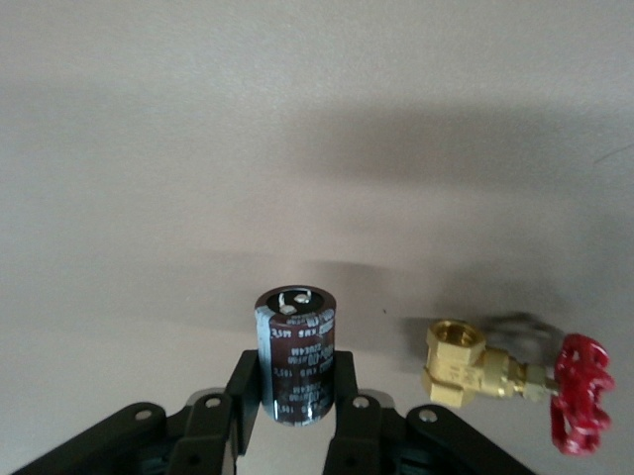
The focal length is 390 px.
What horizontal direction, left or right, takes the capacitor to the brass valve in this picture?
Right

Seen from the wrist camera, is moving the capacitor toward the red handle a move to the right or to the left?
Right

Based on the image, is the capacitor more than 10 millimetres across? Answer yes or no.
Yes

